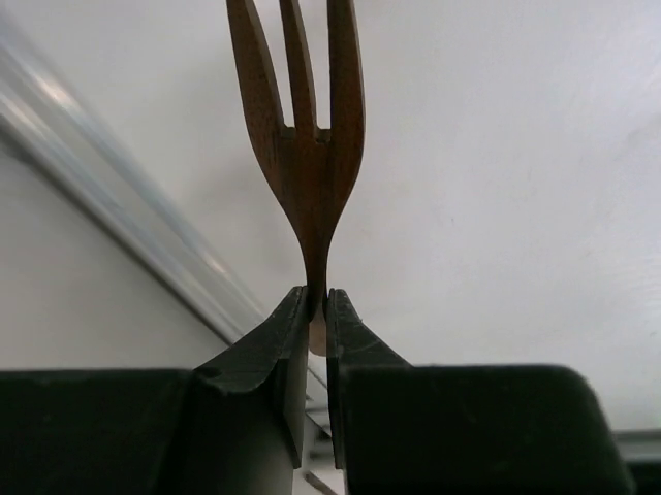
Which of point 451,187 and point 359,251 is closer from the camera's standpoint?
point 451,187

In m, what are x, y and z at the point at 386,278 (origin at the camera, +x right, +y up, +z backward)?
(0.028, -0.014, -0.215)

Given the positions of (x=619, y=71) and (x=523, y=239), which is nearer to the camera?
(x=619, y=71)

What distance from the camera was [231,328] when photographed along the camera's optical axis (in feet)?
0.997

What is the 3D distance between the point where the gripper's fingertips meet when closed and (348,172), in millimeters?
59

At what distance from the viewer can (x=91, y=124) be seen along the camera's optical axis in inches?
7.66

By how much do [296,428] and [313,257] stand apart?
50 mm

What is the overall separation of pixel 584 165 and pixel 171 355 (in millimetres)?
301

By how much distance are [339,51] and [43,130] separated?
19.5 centimetres

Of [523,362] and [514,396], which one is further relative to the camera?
[523,362]

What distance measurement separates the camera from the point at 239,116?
17.1 cm

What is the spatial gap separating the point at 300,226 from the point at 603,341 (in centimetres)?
18.9

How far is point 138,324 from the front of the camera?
1.002 feet

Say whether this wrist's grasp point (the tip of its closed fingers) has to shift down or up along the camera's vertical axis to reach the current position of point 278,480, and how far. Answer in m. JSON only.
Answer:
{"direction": "down", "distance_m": 0.025}

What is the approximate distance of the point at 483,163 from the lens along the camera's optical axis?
0.162 meters

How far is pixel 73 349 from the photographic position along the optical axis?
0.868ft

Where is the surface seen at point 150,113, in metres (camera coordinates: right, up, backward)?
(-0.083, 0.063, -0.181)

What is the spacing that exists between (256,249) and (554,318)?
0.530 feet

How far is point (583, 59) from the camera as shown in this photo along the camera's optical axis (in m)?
0.132

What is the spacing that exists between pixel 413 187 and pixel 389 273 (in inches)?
2.14

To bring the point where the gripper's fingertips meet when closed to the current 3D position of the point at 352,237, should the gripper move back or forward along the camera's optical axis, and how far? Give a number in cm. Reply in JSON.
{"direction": "forward", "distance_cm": 5.2}

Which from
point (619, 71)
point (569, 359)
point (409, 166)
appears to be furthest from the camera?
point (569, 359)

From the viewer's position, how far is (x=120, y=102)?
0.179 meters

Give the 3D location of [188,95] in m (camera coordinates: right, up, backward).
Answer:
(-0.061, 0.067, -0.170)

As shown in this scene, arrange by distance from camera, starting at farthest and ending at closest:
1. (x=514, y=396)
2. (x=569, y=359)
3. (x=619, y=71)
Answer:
(x=569, y=359) > (x=619, y=71) > (x=514, y=396)

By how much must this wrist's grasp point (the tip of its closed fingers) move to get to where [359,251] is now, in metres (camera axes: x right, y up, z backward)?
(0.019, 0.017, -0.057)

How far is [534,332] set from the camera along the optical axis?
0.717ft
